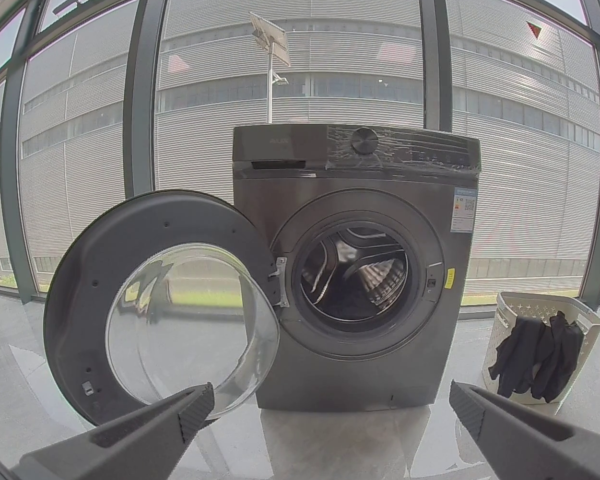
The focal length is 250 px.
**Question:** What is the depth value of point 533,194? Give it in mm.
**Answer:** approx. 1050 millimeters

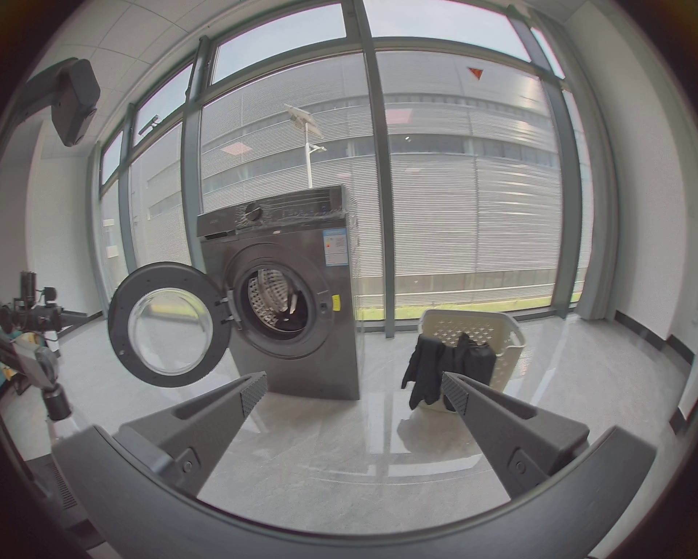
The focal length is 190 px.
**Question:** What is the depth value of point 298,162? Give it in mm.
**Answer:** approx. 1069 millimeters

